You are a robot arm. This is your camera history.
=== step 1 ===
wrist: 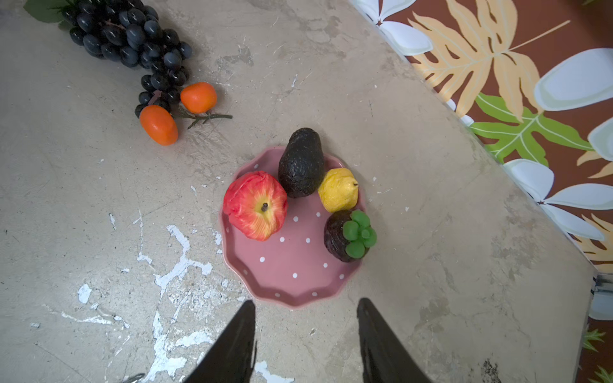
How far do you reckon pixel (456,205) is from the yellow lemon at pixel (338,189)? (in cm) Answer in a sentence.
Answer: distance from pixel (456,205) to the yellow lemon at pixel (338,189) is roughly 26.0 centimeters
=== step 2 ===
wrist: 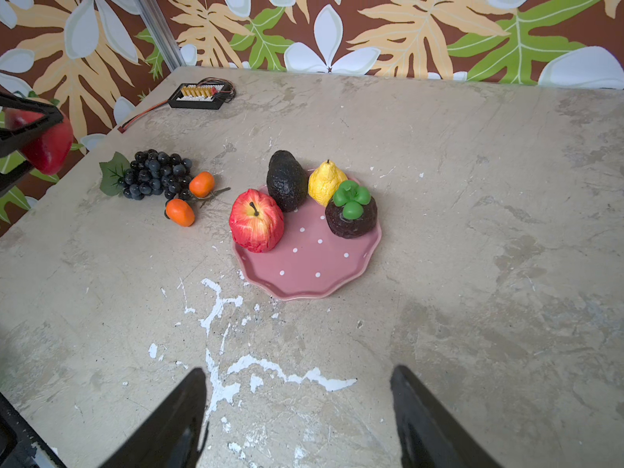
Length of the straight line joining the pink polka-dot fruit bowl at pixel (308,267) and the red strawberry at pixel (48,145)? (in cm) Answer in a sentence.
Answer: The distance separating the pink polka-dot fruit bowl at pixel (308,267) and the red strawberry at pixel (48,145) is roughly 31.5 centimeters.
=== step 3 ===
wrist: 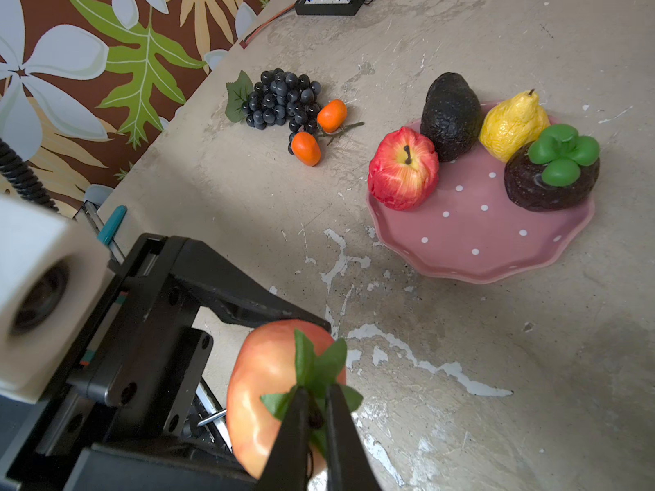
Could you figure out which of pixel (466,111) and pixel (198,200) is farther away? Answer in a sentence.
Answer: Between pixel (466,111) and pixel (198,200), the greater distance from the camera belongs to pixel (198,200).
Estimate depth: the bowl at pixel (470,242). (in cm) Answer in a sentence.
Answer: The range from the camera to the bowl at pixel (470,242) is 27.5 centimeters.
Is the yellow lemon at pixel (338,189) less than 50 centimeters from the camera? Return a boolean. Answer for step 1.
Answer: True
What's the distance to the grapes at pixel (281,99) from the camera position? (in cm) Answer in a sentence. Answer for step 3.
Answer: Looking through the camera, the grapes at pixel (281,99) are about 40.2 centimeters away.
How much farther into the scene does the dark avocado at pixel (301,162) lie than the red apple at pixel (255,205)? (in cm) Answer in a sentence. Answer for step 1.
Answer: Along the optical axis, the dark avocado at pixel (301,162) is offset behind the red apple at pixel (255,205) by 3.4 centimeters.
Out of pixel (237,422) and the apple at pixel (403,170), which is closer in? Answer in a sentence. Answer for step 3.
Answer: Of pixel (237,422) and the apple at pixel (403,170), the lower depth value goes to pixel (237,422).
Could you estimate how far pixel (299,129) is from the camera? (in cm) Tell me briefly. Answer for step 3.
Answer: The camera is separated from pixel (299,129) by 40.3 centimeters.
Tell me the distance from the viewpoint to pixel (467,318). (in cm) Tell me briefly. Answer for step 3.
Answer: The camera sees pixel (467,318) at a depth of 26.2 centimeters.
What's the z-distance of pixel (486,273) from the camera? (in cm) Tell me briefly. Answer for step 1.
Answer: Pixel (486,273) is at a depth of 37.0 centimeters.
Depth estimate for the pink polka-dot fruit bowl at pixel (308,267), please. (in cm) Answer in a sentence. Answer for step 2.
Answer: The range from the camera to the pink polka-dot fruit bowl at pixel (308,267) is 33.3 centimeters.
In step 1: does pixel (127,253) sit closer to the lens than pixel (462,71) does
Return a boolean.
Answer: True
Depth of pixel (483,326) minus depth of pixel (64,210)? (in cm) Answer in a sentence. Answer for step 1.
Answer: Pixel (483,326) is more remote from the camera than pixel (64,210) by 11.2 centimeters.
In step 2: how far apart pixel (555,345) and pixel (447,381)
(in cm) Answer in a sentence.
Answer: Taking depth into account, pixel (555,345) and pixel (447,381) are 10.8 centimeters apart.
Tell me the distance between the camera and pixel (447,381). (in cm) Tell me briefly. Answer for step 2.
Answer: The camera sees pixel (447,381) at a depth of 26.2 centimeters.
